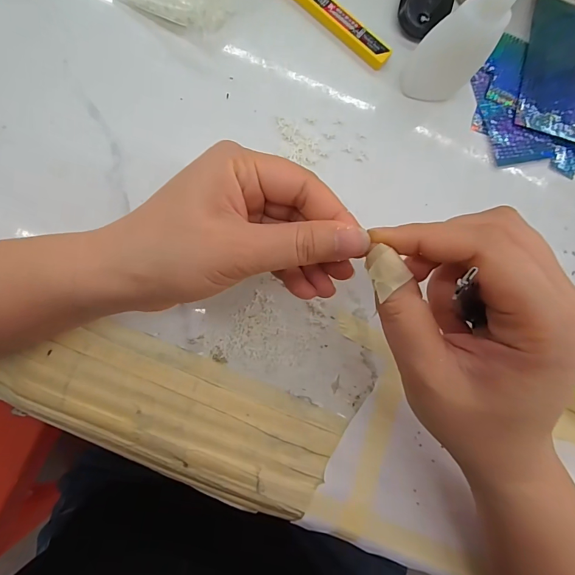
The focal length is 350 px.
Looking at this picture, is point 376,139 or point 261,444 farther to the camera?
point 376,139

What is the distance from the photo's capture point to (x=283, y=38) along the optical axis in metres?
0.252

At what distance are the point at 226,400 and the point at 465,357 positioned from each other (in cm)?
13.3

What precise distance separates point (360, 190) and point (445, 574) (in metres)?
0.251

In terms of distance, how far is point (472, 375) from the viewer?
0.150 metres

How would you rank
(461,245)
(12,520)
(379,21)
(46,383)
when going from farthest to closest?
(12,520)
(379,21)
(46,383)
(461,245)

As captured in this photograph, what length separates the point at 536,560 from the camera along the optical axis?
0.189 m

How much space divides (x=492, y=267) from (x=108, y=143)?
0.232 m

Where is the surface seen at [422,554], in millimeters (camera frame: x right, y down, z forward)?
(81, 164, 241)

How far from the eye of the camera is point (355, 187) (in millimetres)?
249

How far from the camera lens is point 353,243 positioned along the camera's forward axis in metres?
0.157

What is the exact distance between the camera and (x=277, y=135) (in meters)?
0.241

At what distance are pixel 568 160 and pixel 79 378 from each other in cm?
37.6

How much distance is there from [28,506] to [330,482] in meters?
0.528

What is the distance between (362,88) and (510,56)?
120 mm

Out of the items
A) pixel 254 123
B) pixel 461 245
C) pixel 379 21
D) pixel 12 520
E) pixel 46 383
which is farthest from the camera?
pixel 12 520

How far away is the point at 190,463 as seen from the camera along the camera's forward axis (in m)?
0.211

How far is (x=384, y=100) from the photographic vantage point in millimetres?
262

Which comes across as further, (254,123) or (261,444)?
(254,123)

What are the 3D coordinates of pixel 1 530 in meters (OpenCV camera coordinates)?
(-0.391, 0.329, 0.450)

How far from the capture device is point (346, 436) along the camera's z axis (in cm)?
23.3

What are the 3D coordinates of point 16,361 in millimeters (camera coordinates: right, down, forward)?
(-164, 44, 193)

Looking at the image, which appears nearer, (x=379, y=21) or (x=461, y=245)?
(x=461, y=245)
